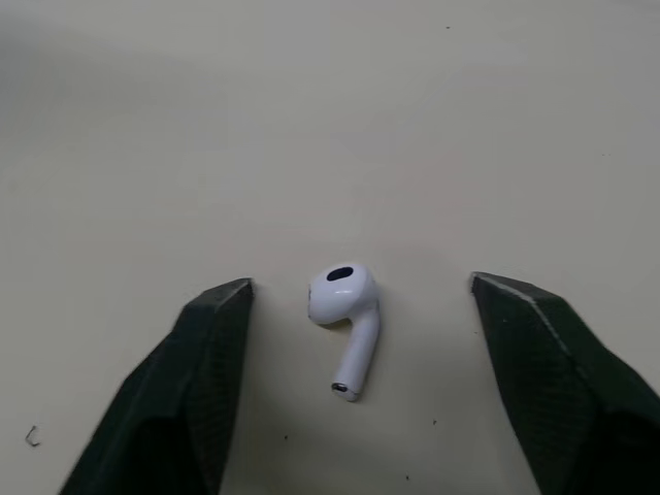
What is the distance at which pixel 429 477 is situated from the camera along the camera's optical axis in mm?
82

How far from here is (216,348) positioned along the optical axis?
0.07 meters

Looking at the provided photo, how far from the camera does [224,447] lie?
7.4 centimetres

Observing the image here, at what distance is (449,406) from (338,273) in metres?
0.04

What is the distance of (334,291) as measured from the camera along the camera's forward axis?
0.10 m

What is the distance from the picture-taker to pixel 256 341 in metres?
0.10

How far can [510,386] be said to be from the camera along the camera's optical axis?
0.270ft

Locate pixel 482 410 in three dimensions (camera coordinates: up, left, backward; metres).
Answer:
(-0.036, -0.033, -0.088)

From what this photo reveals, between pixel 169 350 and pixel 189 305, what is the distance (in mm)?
16

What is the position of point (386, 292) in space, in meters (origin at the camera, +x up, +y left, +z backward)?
(-0.011, -0.014, -0.104)

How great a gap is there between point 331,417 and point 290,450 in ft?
0.04

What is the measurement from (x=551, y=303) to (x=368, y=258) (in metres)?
0.05

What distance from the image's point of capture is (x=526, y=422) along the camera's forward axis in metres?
0.07

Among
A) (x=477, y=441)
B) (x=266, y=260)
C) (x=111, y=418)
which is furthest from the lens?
(x=266, y=260)

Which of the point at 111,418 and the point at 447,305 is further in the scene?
the point at 447,305

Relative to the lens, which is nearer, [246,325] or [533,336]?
[533,336]

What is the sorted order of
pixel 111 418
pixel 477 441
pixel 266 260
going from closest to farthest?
pixel 111 418, pixel 477 441, pixel 266 260

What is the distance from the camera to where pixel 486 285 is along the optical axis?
96 mm

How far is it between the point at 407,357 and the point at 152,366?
0.06 meters

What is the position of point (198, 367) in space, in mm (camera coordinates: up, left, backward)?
(-19, 21, -64)

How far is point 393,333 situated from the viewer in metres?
0.10

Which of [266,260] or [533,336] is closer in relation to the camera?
[533,336]

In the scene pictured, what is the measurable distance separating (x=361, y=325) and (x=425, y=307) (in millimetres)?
18
